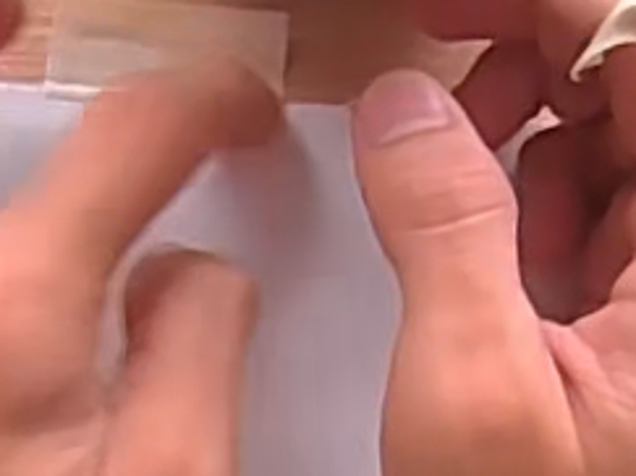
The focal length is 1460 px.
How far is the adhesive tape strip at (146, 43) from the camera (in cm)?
25.7
